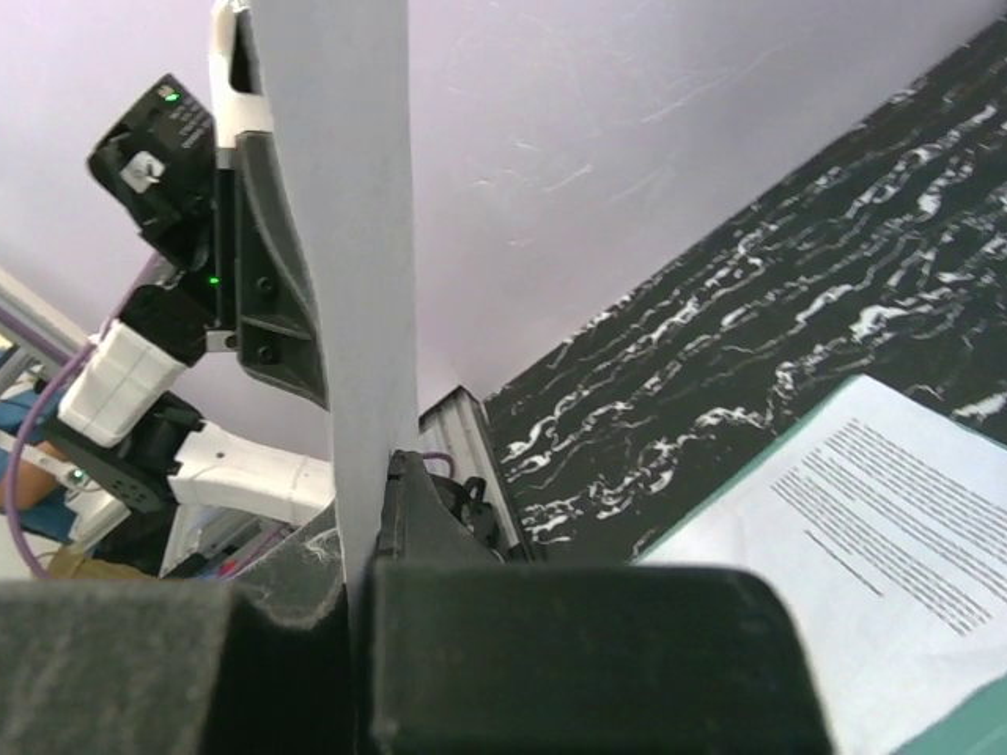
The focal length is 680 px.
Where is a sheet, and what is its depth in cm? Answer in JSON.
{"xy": [911, 534], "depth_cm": 43.8}
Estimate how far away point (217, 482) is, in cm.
58.4
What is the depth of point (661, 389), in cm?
67.6
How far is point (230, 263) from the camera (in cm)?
29.5
